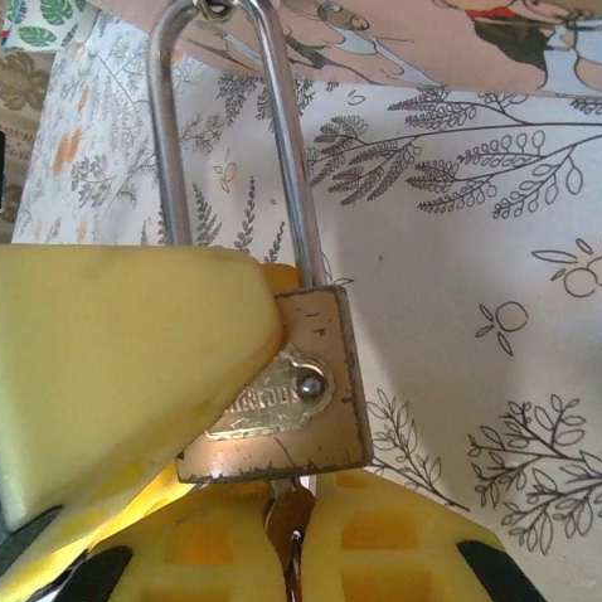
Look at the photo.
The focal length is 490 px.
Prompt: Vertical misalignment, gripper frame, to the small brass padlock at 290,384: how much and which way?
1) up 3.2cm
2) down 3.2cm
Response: 1

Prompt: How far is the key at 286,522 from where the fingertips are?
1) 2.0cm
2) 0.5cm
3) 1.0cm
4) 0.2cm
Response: 1

